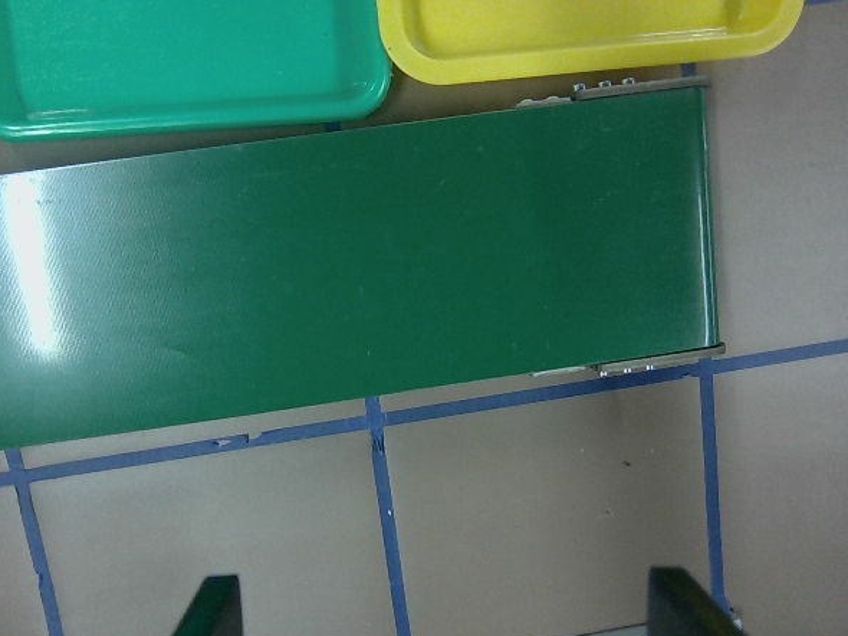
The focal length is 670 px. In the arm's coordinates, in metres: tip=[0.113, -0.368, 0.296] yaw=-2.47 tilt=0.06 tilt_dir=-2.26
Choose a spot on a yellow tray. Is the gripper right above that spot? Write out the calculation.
Yellow tray: at (443, 42)
Spot straight below the gripper: (382, 387)
Error right in the picture ≈ 0.043 m
Error up in the picture ≈ 0.223 m
Picture right, in the arm's axes = (cos(yaw), sin(yaw)) = (cos(-2.47), sin(-2.47)) = (-0.783, -0.622)
Picture up, in the arm's axes = (-sin(yaw), cos(yaw)) = (0.622, -0.783)
Move = error right × picture right + error up × picture up = 0.043 × (-0.783, -0.622) + 0.223 × (0.622, -0.783) = (0.105, -0.201) m
Goal = tip + move = (0.113, -0.368) + (0.105, -0.201) = (0.218, -0.569) m
Distance to move = √(0.105² + (-0.201)²) = 0.227 m
Lined up (within 0.02 m)? 0.227 ≥ 0.02, so no
